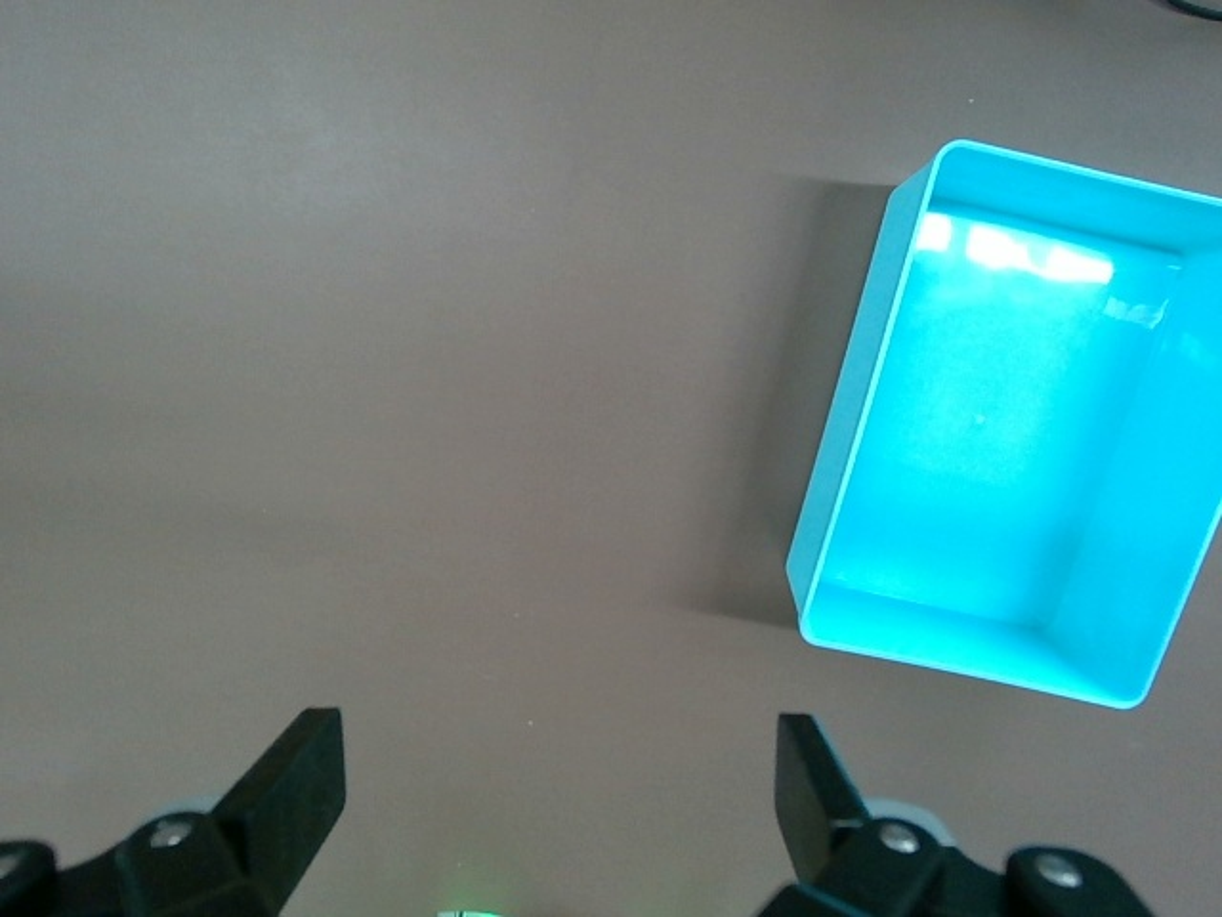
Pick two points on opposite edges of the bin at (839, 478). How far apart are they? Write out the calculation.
Real size ≈ 31.6 cm
Edges: (972, 674), (1088, 169)
Size in pixels = √((1088 − 972)² + (674 − 169)²) = 518 px
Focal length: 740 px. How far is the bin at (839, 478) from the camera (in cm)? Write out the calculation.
Depth = focal length × real size ÷ size in pixels = 740 × 31.6 ÷ 518 = 45.1 cm
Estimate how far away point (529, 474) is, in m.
0.570
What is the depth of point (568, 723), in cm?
61.5
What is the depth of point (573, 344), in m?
0.548
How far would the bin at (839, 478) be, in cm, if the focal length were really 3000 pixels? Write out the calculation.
Depth = focal length × real size ÷ size in pixels = 3000 × 31.6 ÷ 518 = 183.0 cm
